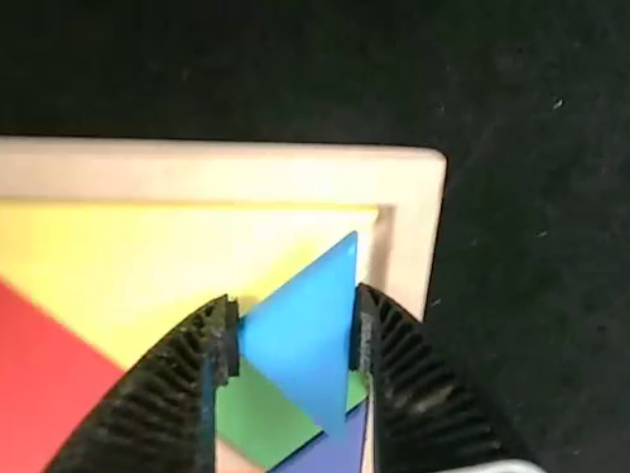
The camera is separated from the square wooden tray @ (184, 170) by 13 centimetres.
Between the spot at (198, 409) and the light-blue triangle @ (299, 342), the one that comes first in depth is the spot at (198, 409).
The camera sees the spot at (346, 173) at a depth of 13 centimetres.
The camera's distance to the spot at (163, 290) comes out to 14 centimetres.
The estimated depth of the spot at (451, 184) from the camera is 14 centimetres.
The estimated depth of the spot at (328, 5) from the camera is 12 centimetres.
